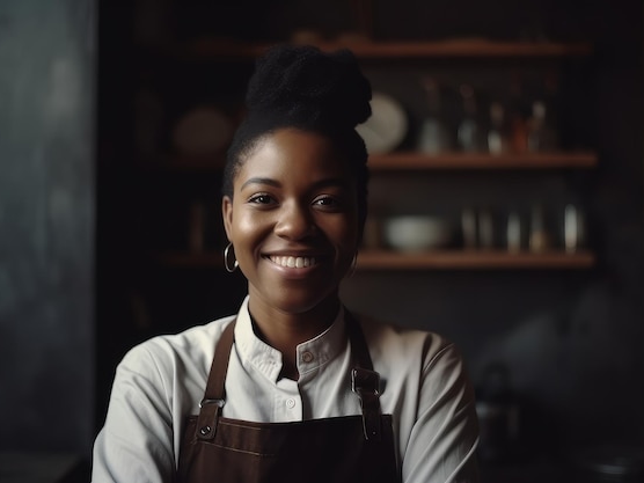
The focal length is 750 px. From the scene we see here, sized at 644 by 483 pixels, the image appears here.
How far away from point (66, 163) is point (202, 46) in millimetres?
1128

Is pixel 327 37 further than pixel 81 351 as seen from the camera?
Yes

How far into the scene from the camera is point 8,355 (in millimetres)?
2361

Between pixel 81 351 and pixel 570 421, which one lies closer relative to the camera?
pixel 81 351

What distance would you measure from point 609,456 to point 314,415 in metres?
1.82

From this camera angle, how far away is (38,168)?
236 centimetres

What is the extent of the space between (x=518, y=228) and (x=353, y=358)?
203 centimetres

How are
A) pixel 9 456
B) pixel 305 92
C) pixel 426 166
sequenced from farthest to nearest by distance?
pixel 426 166 > pixel 9 456 > pixel 305 92

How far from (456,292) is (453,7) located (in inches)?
52.1

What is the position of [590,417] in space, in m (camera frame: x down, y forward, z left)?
(0.79, 3.37, -1.21)

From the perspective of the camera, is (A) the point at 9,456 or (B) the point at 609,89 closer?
(A) the point at 9,456

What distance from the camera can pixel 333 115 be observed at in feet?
4.62

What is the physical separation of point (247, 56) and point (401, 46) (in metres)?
0.67

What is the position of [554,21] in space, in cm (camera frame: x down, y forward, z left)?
(-101, 344, -107)

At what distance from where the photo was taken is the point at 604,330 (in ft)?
11.1

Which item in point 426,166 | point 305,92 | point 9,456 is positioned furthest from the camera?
point 426,166

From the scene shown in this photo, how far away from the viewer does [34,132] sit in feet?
7.77

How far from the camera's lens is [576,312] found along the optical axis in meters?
3.38

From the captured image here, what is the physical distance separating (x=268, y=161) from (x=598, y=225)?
7.90 feet

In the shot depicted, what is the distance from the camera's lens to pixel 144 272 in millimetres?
3280

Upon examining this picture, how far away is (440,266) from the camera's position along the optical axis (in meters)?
3.21

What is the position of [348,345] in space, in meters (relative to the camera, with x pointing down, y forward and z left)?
(0.21, 1.51, -0.05)

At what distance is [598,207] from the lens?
11.1 feet
